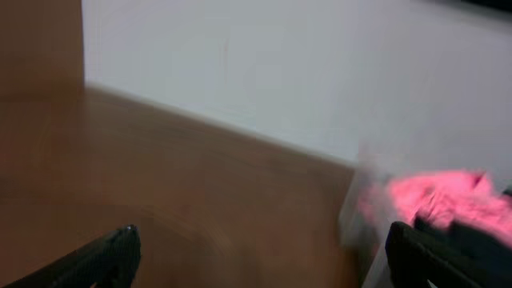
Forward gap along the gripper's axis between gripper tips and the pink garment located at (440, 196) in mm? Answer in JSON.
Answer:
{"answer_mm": 184}
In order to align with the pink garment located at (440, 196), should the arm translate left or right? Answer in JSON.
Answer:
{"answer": "right"}
